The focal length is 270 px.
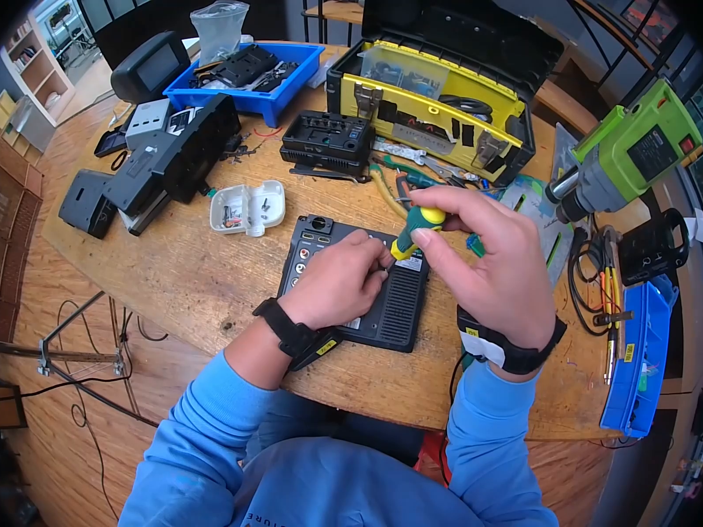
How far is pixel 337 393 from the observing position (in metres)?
0.339

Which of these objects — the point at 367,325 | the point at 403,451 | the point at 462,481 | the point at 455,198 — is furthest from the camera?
the point at 403,451

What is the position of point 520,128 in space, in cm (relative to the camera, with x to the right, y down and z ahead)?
(32.1, -26.2, 39.3)

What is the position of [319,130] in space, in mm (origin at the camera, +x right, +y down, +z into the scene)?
(-54, -230, 424)

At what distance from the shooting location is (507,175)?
1.324ft

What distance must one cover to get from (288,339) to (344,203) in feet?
0.811

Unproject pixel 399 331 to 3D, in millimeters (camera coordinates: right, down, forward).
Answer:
(61, 87, 333)

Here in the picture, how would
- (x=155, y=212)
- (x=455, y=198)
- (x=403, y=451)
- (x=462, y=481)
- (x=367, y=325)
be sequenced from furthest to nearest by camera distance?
(x=403, y=451), (x=155, y=212), (x=367, y=325), (x=462, y=481), (x=455, y=198)

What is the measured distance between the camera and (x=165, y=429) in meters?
0.191

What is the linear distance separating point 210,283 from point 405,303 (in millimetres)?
285

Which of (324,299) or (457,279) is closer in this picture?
(457,279)

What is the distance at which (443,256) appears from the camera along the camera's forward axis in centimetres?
19.2

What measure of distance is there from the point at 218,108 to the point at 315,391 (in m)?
0.481

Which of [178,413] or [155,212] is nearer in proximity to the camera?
[178,413]

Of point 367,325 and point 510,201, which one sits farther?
point 510,201

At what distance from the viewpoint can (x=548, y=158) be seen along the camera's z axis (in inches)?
19.62

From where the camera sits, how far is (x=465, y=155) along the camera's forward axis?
16.01 inches

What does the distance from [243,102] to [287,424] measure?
651 mm

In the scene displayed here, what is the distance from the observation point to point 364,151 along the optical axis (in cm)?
40.9

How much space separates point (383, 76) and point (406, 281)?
354 mm

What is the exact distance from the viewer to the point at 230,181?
1.390 feet

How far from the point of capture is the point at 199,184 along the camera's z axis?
0.414 m

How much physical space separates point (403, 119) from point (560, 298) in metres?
0.431
